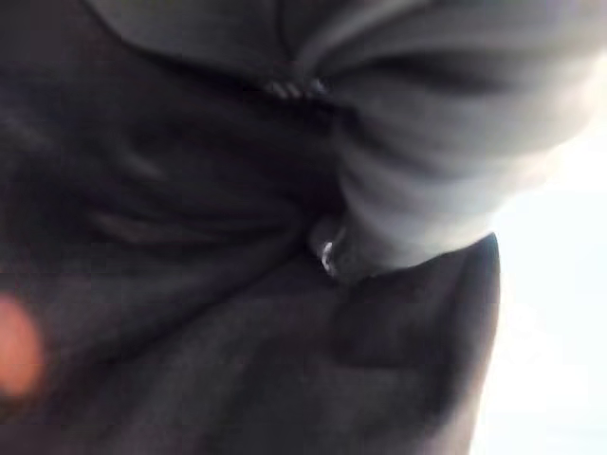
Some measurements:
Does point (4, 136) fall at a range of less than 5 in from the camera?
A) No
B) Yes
B
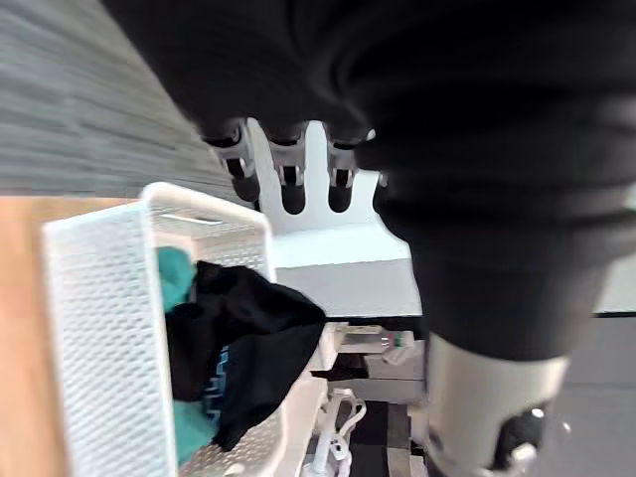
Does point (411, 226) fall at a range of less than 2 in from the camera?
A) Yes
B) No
B
